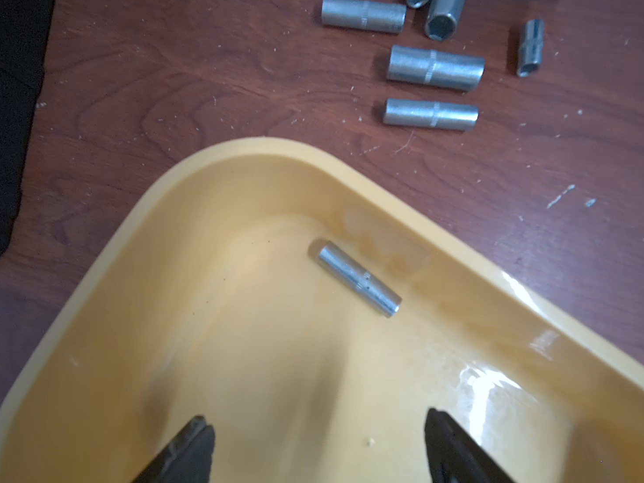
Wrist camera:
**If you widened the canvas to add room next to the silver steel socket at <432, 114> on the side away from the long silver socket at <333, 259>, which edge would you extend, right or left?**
right

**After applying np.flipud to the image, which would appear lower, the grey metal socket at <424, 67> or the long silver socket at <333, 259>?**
the grey metal socket

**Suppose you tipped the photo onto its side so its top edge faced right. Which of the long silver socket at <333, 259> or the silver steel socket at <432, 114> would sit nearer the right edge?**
the silver steel socket

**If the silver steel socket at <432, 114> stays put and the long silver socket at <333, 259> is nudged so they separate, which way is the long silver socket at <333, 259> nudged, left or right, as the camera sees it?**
left

